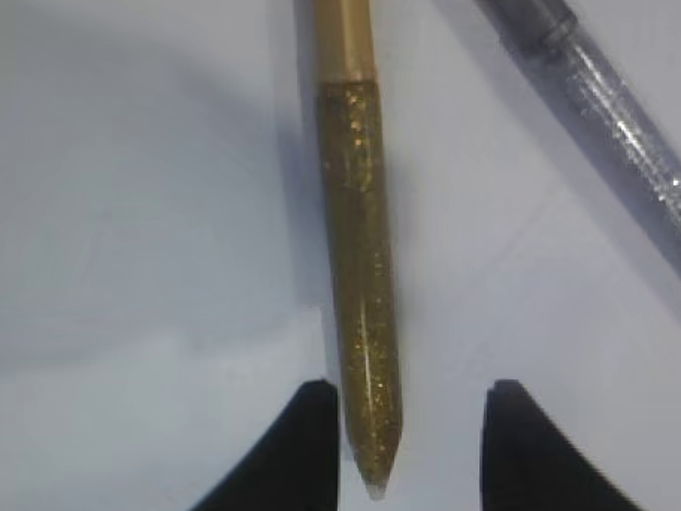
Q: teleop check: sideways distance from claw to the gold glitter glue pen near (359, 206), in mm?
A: left by 12 mm
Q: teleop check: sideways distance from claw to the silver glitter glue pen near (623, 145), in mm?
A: right by 49 mm
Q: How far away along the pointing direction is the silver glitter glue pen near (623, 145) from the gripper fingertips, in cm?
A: ~6.7 cm
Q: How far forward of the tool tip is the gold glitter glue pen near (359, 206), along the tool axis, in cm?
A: ~5.2 cm
